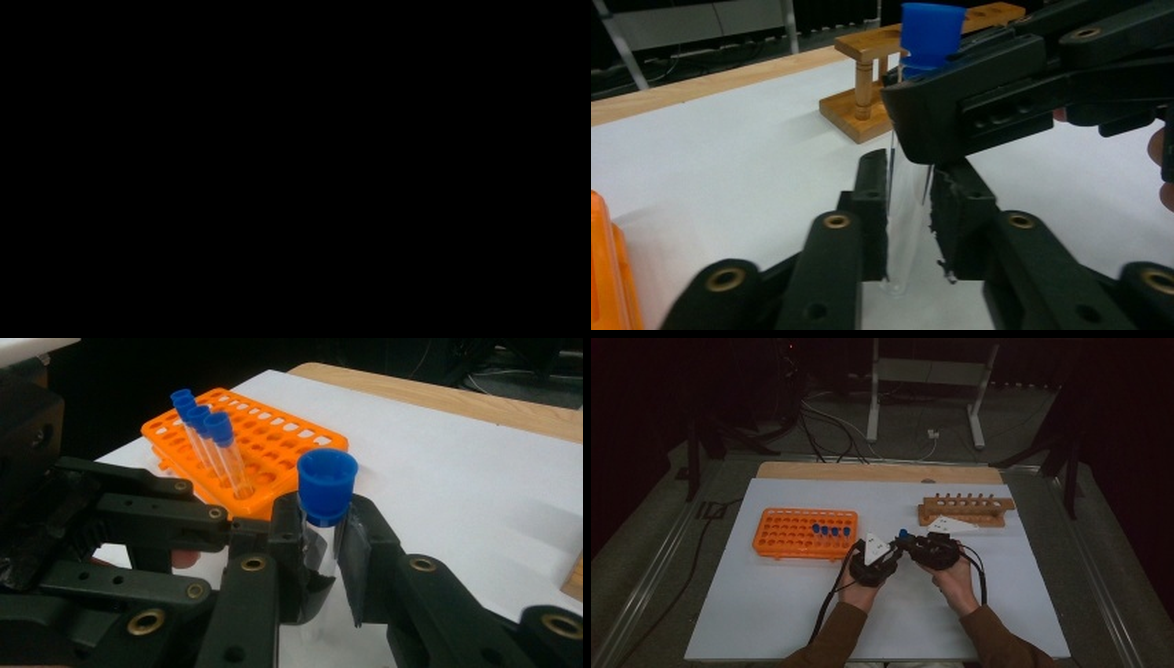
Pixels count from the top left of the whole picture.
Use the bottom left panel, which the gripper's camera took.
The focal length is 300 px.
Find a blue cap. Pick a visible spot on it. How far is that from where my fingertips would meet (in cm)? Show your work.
Where the fingertips would meet: pixel (314, 520), depth: about 11.2 cm
Blue cap: pixel (327, 485), depth: about 6.6 cm
Ahead = object depth - fingertip depth = 6.6 - 11.2 = -4.6 cm
Right of the fingertips: about -0.1 cm
Down from the fingertips: about -1.0 cm
Distance = sqrt(ahead^2 + right^2 + down^2) = sqrt((-4.6)^2 + (-0.1)^2 + (-1.0)^2) = 4.7 cm
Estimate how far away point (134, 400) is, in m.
0.923
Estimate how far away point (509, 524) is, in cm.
22.7
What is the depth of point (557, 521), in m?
0.220
